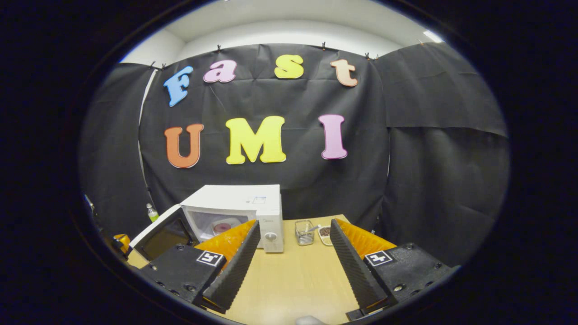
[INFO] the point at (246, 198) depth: 0.552m.
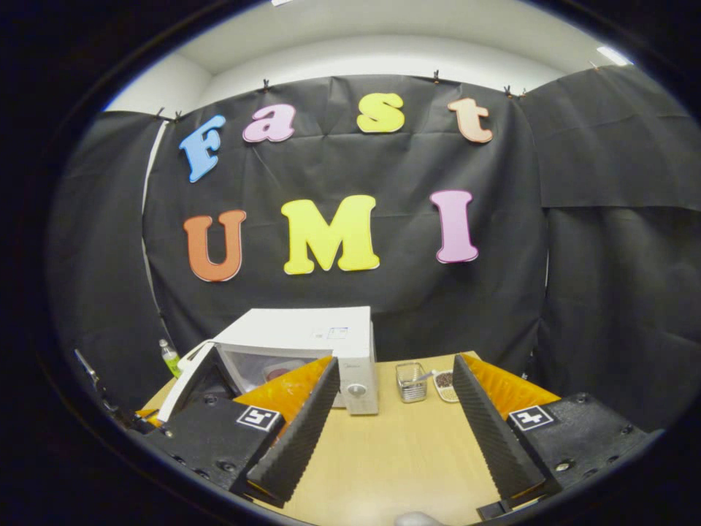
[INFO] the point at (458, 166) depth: 0.752m.
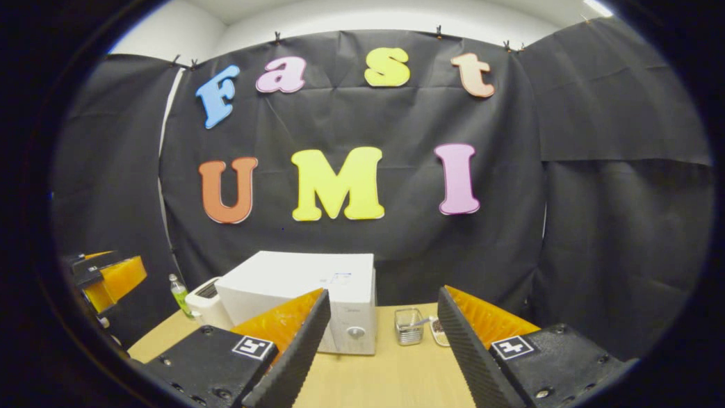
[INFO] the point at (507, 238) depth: 0.782m.
